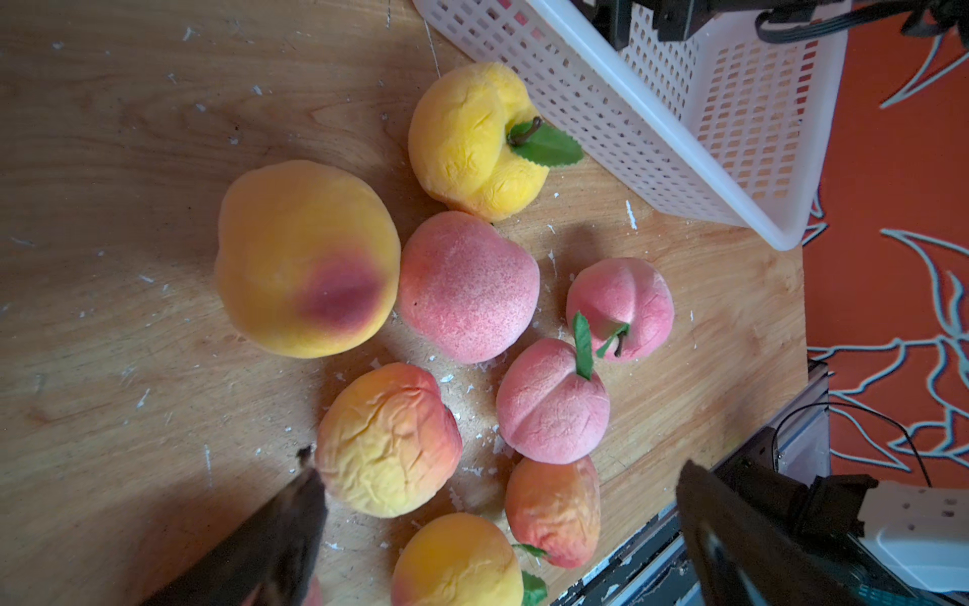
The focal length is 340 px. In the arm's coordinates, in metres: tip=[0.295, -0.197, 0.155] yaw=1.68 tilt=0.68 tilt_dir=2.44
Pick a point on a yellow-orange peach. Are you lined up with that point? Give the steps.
Yellow-orange peach: at (388, 445)
Spot straight below the gripper: (407, 403)
Gap right in the image ≈ -0.011 m
Gap up in the image ≈ -0.015 m
Image right, in the arm's axes = (cos(yaw), sin(yaw)) = (cos(1.68), sin(1.68)) = (-0.109, 0.994)
Image up, in the arm's axes = (-sin(yaw), cos(yaw)) = (-0.994, -0.109)
Move = gap right * image right + gap up * image up = -0.011 * (-0.109, 0.994) + (-0.015) * (-0.994, -0.109) = (0.016, -0.009) m
Target = tip + move = (0.295, -0.197) + (0.016, -0.009) = (0.311, -0.206) m
Length of the move = sqrt(0.016^2 + (-0.009)^2) = 0.018 m
Lined up (within 0.02 m)? 0.018 < 0.02, so yes
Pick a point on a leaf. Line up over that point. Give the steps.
Leaf: at (580, 324)
Spot straight below the gripper: (407, 403)
Gap right in the image ≈ 0.104 m
Gap up in the image ≈ 0.030 m
Image right, in the arm's axes = (cos(yaw), sin(yaw)) = (cos(1.68), sin(1.68)) = (-0.109, 0.994)
Image up, in the arm's axes = (-sin(yaw), cos(yaw)) = (-0.994, -0.109)
Move = gap right * image right + gap up * image up = 0.104 * (-0.109, 0.994) + 0.030 * (-0.994, -0.109) = (-0.041, 0.100) m
Target = tip + move = (0.295, -0.197) + (-0.041, 0.100) = (0.254, -0.097) m
Length of the move = sqrt((-0.041)^2 + 0.100^2) = 0.108 m
Lined up before the move (within 0.02 m)? 0.108 >= 0.02, so no
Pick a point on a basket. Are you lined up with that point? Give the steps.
Basket: at (701, 118)
Spot straight below the gripper: (407, 403)
Gap right in the image ≈ 0.309 m
Gap up in the image ≈ 0.209 m
Image right, in the arm's axes = (cos(yaw), sin(yaw)) = (cos(1.68), sin(1.68)) = (-0.109, 0.994)
Image up, in the arm's axes = (-sin(yaw), cos(yaw)) = (-0.994, -0.109)
Move = gap right * image right + gap up * image up = 0.309 * (-0.109, 0.994) + 0.209 * (-0.994, -0.109) = (-0.241, 0.284) m
Target = tip + move = (0.295, -0.197) + (-0.241, 0.284) = (0.054, 0.087) m
Length of the move = sqrt((-0.241)^2 + 0.284^2) = 0.372 m
Lined up (within 0.02 m)? 0.372 >= 0.02, so no
